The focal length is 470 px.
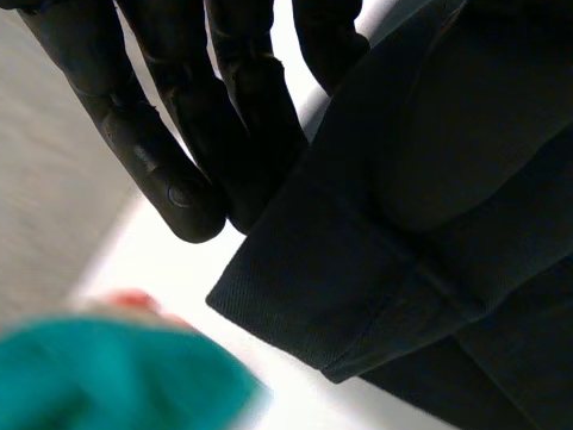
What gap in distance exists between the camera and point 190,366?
0.947 ft

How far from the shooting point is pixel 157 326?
0.30 metres

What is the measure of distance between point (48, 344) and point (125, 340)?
0.159 ft

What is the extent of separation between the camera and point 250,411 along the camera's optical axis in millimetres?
290

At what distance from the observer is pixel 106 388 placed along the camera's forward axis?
0.26m

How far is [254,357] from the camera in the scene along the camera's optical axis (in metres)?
0.31

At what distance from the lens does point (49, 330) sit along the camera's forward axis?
0.961ft

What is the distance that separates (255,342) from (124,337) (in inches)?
3.40

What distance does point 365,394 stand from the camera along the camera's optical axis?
248mm

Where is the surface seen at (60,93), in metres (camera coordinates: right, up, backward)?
(-0.293, 0.157, -0.627)

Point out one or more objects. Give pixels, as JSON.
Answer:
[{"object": "teal cloth", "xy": [57, 417]}]

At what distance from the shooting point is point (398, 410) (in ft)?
0.76

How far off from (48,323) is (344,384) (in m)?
0.19

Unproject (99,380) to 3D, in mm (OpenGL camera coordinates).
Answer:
(-106, -95, -266)
